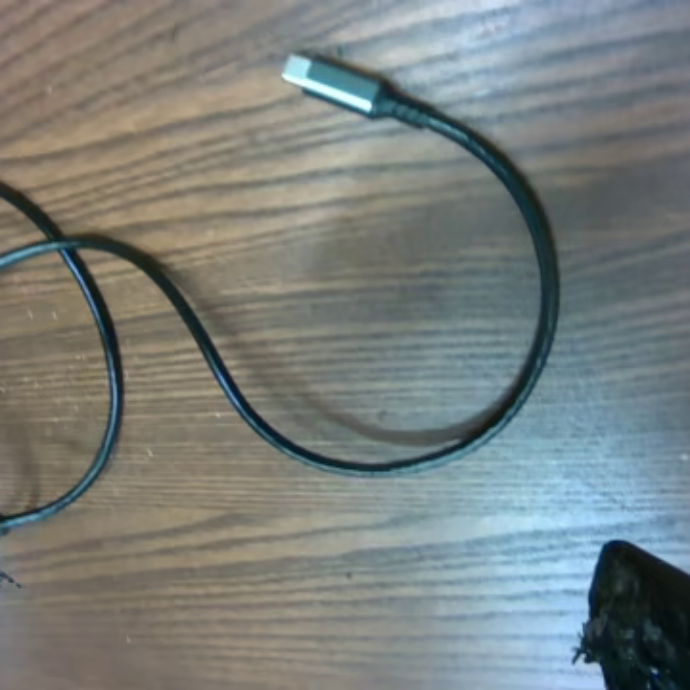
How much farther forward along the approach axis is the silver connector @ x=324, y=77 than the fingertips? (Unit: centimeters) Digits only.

11.9

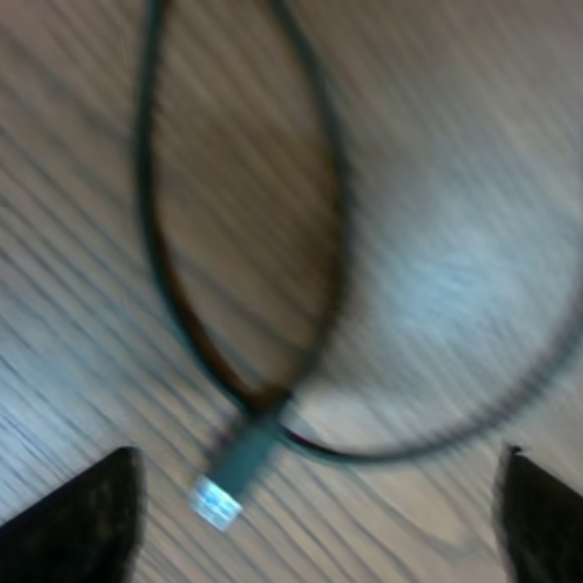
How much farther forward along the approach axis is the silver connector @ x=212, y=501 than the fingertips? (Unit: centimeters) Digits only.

5.0

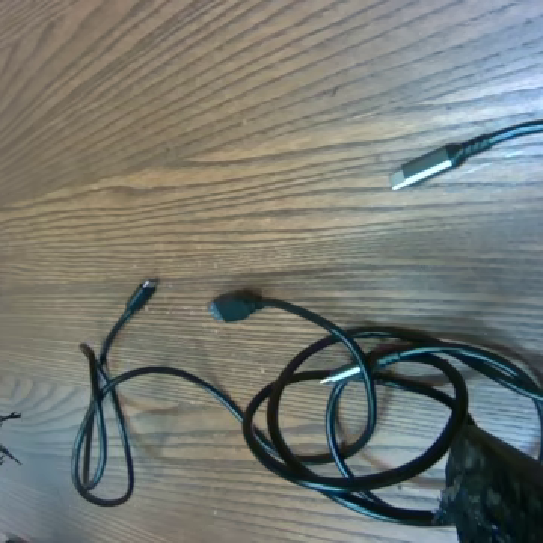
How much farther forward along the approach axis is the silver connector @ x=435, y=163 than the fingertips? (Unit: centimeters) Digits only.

14.4

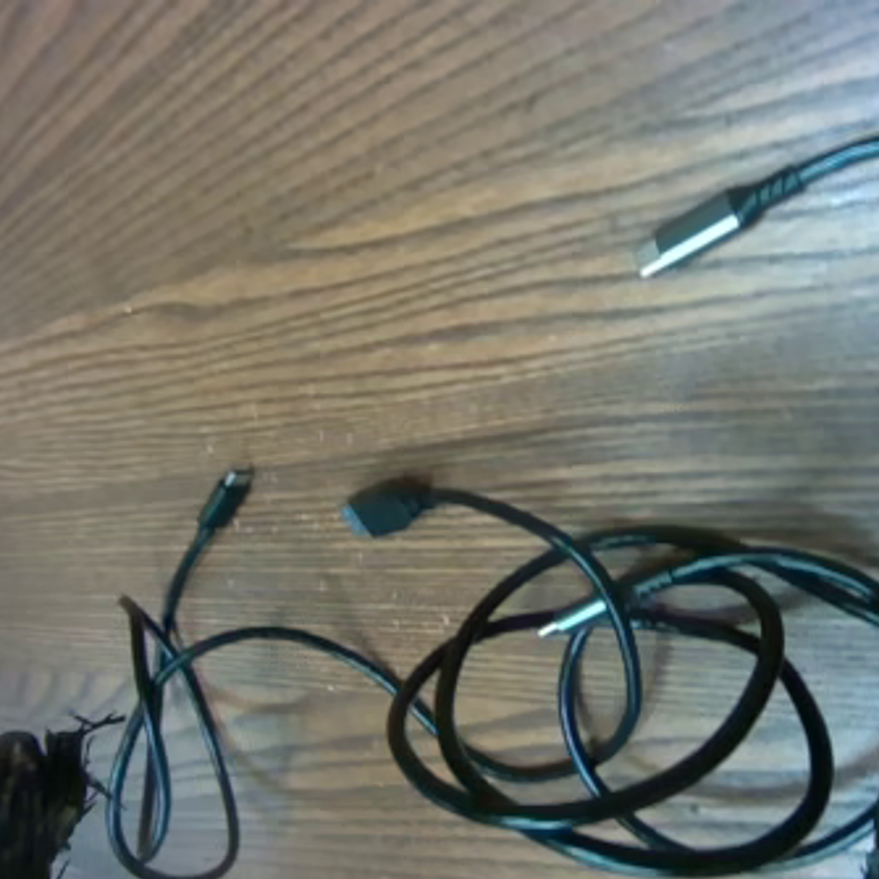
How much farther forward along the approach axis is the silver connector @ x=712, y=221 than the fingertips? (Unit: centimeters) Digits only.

14.1

